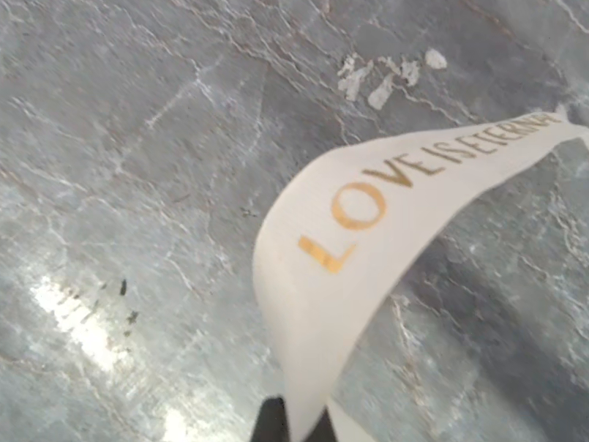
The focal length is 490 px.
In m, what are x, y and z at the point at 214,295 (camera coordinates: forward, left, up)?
(0.168, 0.027, -0.022)

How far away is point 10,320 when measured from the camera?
0.164 m

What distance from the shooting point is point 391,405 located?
7.11 inches

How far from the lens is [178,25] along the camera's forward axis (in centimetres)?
15.3

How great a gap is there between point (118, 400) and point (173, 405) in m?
0.018

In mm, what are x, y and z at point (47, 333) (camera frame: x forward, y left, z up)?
(165, 81, -33)

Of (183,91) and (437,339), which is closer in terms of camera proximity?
(183,91)

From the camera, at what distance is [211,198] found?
163 millimetres

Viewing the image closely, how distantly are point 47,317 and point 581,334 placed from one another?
0.597 feet

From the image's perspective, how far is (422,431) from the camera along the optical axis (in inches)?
7.21

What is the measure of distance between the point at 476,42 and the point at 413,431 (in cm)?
12.6

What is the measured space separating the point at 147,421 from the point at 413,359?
92 mm

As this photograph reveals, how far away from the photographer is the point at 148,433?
0.174 metres

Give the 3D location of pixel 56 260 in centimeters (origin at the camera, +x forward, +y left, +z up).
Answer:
(16.2, 7.7, -1.1)

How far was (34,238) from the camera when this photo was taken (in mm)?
160

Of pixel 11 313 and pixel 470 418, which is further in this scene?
pixel 470 418

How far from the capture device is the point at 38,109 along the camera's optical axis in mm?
153

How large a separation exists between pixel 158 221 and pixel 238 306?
3.8 centimetres

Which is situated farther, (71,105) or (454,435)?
(454,435)

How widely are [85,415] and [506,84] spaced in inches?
6.87

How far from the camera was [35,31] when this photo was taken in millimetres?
149
